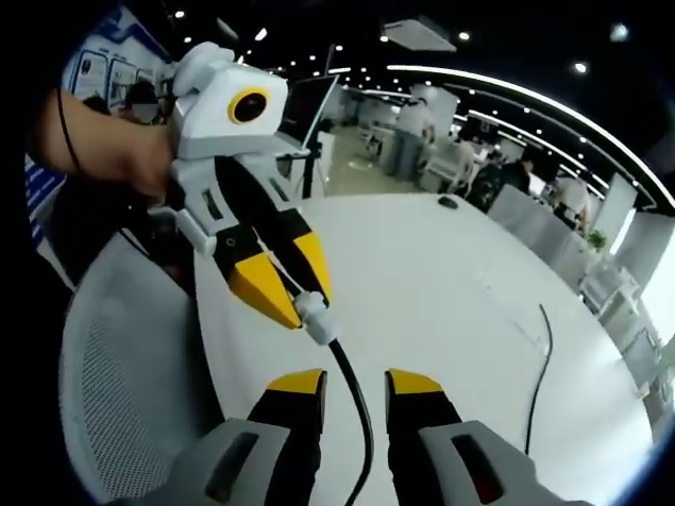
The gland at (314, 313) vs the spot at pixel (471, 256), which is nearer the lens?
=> The gland at (314, 313).
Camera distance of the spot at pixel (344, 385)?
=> About 25.4 cm.
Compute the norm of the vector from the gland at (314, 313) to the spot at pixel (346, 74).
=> About 632.7 cm.
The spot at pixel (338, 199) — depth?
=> About 70.2 cm.
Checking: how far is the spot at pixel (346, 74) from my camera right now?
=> About 443.6 cm.
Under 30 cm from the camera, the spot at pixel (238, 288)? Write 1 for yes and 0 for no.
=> 1
